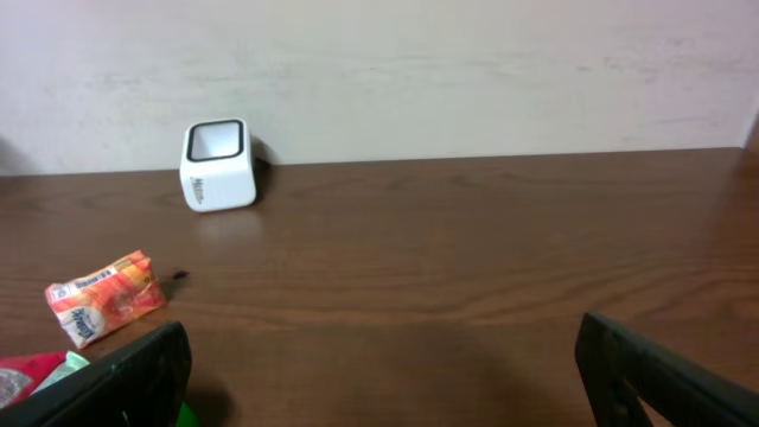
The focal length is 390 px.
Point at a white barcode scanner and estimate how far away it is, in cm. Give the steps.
Pixel: (217, 155)
Opposite edges: (179, 170), (253, 160)
Size in the image = sqrt((253 - 179)^2 + (170 - 160)^2) = 75 px
True size ≈ 8.8 cm
Depth = focal length * true size / size in the image = 390 * 8.8 / 75 = 45.8 cm
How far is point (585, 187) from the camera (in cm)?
49.1
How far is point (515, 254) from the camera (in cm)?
38.4
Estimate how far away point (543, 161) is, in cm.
56.5
